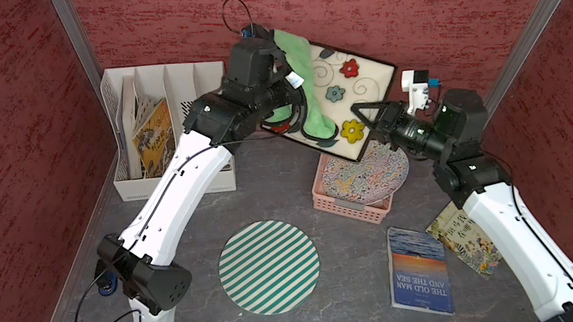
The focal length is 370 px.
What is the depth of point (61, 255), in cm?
93.0
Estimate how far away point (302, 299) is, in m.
0.877
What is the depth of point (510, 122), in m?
1.077
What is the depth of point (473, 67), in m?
1.073
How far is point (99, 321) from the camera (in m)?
0.847
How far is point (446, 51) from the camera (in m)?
1.029
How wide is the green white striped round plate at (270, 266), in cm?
24.9
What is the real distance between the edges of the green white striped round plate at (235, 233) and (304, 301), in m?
0.253
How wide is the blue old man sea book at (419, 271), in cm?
16.1
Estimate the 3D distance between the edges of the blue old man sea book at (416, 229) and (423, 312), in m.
0.216
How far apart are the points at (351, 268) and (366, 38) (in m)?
0.613
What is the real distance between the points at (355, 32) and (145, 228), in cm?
76.2
